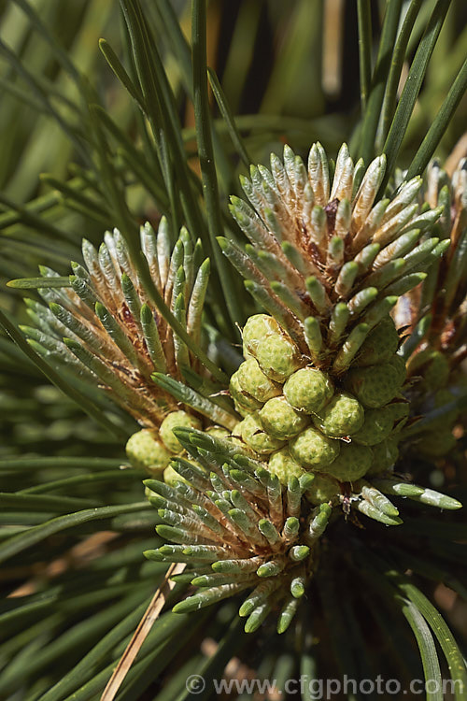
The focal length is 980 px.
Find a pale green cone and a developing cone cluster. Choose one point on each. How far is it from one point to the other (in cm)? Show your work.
Pale green cone: at (308, 390), depth: about 14.5 cm
Developing cone cluster: at (319, 407), depth: about 14.7 cm
Offset across the image: about 0.3 cm
Depth offset = 14.7 - 14.5 = 0.2 cm
Total distance = sqrt(offset across the image^2 + depth offset^2) = sqrt(0.3^2 + 0.2^2) = 0.4 cm
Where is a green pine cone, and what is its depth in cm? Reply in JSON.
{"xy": [376, 382], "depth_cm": 14.8}
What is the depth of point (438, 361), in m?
0.18
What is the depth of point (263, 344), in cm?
15.0
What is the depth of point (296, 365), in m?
0.15
